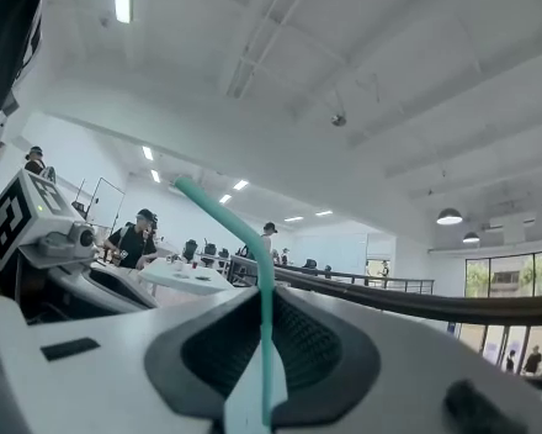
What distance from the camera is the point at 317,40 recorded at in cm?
172.6

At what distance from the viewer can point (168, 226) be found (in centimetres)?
521.5

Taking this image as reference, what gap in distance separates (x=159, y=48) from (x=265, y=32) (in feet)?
5.38

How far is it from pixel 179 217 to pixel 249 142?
3.75 metres

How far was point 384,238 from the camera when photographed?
508.5 centimetres

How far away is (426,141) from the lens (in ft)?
9.84

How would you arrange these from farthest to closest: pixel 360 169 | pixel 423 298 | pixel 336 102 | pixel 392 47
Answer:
1. pixel 360 169
2. pixel 336 102
3. pixel 392 47
4. pixel 423 298

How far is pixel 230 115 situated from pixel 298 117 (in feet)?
4.05

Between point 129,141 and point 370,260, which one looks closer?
point 129,141

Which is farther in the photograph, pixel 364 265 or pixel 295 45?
pixel 364 265

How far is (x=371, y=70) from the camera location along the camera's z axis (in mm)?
2037

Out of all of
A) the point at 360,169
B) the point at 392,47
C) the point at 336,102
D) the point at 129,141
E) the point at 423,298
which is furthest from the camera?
the point at 360,169

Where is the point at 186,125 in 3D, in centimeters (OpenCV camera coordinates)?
(-124.5, -133.6, 239.6)

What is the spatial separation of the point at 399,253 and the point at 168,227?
6795 millimetres

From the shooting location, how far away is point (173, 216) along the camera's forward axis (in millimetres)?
5299

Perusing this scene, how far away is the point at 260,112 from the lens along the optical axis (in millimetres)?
2931

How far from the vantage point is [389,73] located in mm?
1998

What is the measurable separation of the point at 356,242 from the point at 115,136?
6.14m

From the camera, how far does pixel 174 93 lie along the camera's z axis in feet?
7.58

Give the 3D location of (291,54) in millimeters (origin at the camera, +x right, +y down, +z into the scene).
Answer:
(292, -2179, 1986)

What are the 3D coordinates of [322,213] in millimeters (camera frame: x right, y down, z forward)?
(1487, -77, 5333)

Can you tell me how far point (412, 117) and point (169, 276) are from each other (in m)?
4.03

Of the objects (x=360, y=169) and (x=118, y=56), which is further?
(x=360, y=169)
